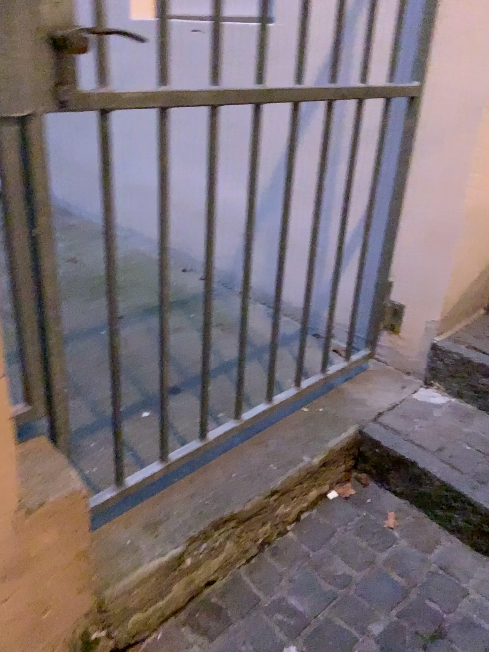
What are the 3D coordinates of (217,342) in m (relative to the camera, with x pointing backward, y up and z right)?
(-1.78, -0.05, -0.08)

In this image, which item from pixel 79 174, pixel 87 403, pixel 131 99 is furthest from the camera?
pixel 79 174

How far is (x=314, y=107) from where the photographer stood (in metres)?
1.98

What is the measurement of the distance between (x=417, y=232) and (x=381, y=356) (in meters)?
0.45

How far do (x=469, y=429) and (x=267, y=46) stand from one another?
4.52 feet

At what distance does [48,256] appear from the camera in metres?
0.97

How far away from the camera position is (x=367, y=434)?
1709 millimetres

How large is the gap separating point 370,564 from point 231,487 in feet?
1.31

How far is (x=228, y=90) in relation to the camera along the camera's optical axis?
3.90ft

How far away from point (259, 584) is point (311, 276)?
0.96m

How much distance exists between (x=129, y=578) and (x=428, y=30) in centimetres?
157

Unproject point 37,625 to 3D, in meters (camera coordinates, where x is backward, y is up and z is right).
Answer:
(-1.06, -0.53, -0.37)

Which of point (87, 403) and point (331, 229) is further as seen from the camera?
point (331, 229)

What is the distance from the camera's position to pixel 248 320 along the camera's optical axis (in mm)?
1945

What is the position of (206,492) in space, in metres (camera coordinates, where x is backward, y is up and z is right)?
(-1.44, -0.40, -0.09)

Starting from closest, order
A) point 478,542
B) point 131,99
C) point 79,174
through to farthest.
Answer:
point 131,99
point 478,542
point 79,174

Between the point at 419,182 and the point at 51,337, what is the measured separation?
1216mm

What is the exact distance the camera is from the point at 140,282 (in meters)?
2.38

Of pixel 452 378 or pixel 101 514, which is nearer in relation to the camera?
pixel 101 514

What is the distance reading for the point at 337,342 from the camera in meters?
1.99

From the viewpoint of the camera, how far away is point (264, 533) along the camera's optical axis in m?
1.54

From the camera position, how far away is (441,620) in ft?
4.51

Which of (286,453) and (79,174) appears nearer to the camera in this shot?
(286,453)
